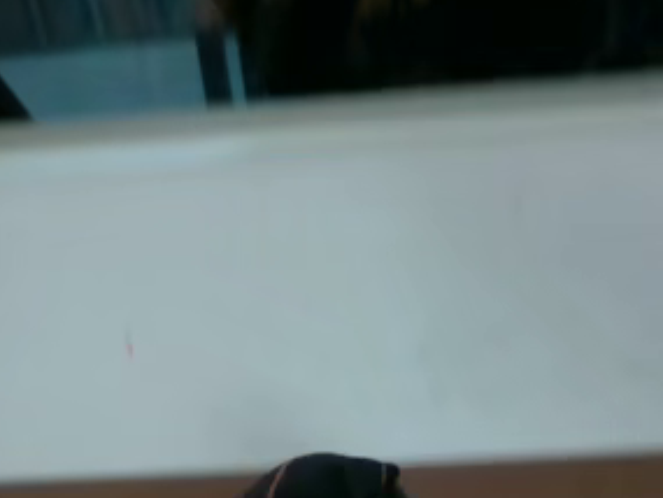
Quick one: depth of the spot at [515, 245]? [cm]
64.3 cm
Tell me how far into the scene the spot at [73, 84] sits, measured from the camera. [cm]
63.1 cm
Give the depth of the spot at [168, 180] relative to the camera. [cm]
62.5 cm
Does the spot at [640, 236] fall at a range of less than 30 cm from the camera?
nope
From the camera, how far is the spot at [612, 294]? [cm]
66.4 cm
